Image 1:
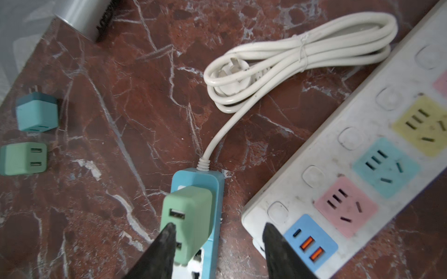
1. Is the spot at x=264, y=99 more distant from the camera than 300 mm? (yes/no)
No
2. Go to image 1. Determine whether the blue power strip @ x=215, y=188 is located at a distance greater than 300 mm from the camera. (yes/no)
No
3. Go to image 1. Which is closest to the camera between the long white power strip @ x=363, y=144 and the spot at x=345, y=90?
Of the long white power strip @ x=363, y=144 and the spot at x=345, y=90, the shallower in depth is the long white power strip @ x=363, y=144.
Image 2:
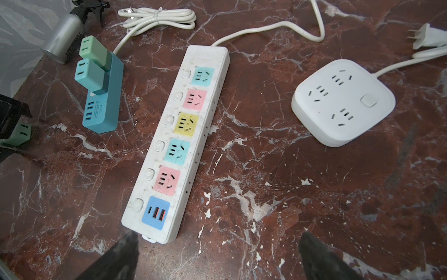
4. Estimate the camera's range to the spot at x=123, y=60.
The spot at x=123, y=60 sits 381 mm from the camera.
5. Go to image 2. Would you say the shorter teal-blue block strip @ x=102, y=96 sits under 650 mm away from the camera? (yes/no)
Yes
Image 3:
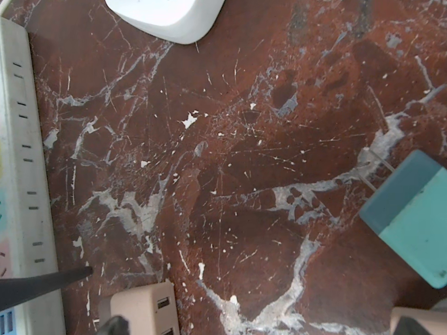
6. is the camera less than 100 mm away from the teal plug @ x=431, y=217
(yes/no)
No
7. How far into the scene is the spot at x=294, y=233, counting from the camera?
The spot at x=294, y=233 sits 186 mm from the camera.
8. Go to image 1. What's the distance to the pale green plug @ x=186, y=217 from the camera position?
Looking through the camera, the pale green plug @ x=186, y=217 is about 106 mm away.
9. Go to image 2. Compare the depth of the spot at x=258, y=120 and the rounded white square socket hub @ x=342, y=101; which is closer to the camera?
Of the spot at x=258, y=120 and the rounded white square socket hub @ x=342, y=101, the one in front from the camera's view is the rounded white square socket hub @ x=342, y=101.
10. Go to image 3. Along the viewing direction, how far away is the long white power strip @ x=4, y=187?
The z-distance from the camera to the long white power strip @ x=4, y=187 is 285 mm.
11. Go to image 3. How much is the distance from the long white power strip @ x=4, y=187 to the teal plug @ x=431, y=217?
The real-world distance between the long white power strip @ x=4, y=187 and the teal plug @ x=431, y=217 is approximately 315 mm.
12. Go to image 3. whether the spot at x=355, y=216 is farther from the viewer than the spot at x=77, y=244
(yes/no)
No
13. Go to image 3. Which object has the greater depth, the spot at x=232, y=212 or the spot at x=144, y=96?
Given the spot at x=232, y=212 and the spot at x=144, y=96, the farther one from the lens is the spot at x=144, y=96.
